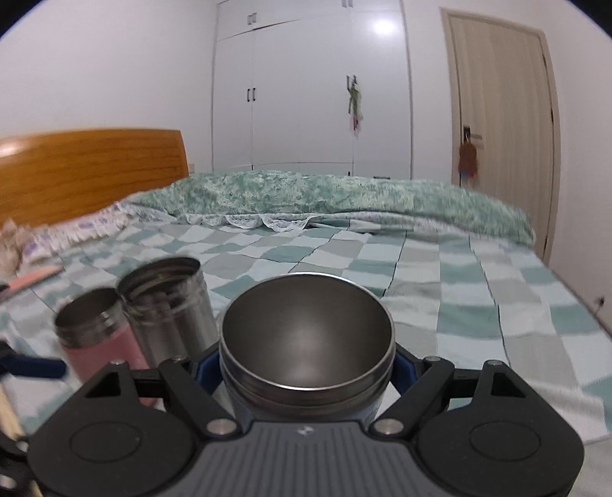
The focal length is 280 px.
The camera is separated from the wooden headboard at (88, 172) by one hundred twenty-one centimetres.
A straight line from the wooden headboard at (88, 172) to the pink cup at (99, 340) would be one hundred sixty-five centimetres long.
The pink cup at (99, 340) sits eighteen centimetres from the camera.
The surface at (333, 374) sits fourteen centimetres from the camera.
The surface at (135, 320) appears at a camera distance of sixteen centimetres.
